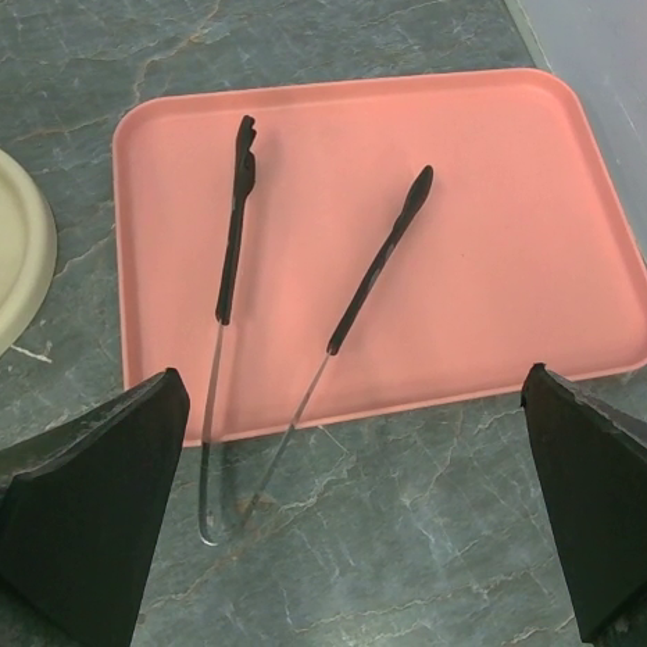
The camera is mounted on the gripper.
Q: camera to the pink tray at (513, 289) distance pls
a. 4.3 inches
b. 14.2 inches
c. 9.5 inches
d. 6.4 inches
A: b
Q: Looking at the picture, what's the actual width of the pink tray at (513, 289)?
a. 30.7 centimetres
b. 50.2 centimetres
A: a
